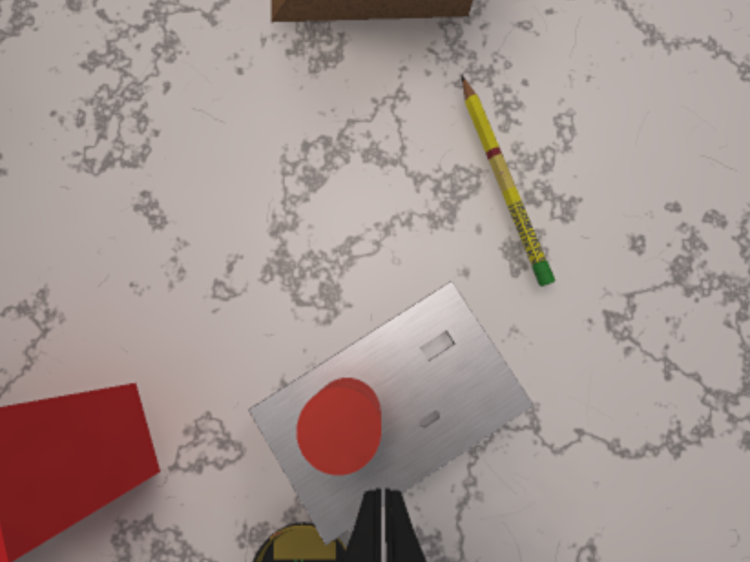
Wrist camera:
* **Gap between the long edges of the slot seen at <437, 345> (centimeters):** 0.8 centimeters
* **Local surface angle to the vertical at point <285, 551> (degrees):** 90°
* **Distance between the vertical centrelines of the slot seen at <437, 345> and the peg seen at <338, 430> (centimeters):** 5.1 centimeters
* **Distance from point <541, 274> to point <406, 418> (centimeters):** 10.9 centimeters
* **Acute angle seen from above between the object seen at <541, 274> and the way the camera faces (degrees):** 15°
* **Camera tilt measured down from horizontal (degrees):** 82°
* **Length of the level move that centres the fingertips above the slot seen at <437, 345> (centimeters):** 5.1 centimeters
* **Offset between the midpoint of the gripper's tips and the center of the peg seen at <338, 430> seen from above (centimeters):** 2.1 centimeters
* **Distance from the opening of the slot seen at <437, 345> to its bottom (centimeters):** 0.6 centimeters
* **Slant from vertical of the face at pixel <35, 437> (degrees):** 0°
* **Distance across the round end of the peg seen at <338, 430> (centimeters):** 3.1 centimeters
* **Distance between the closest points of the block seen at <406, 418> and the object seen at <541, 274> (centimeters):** 4.7 centimeters
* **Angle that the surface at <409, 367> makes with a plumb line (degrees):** 90°
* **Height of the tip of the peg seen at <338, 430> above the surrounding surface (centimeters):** 3.9 centimeters
